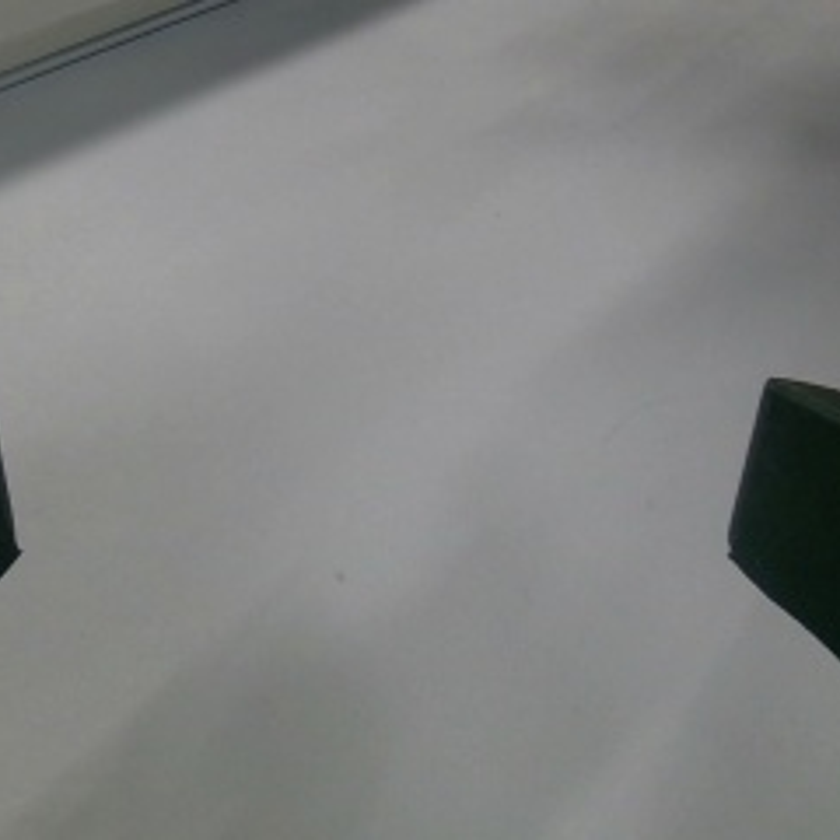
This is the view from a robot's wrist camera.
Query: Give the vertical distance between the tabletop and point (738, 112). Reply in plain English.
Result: Its height is 0.0 centimetres.
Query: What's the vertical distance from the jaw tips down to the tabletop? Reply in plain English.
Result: The tips are 4.8 centimetres up.
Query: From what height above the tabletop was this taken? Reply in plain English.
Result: It's 13.7 centimetres up.
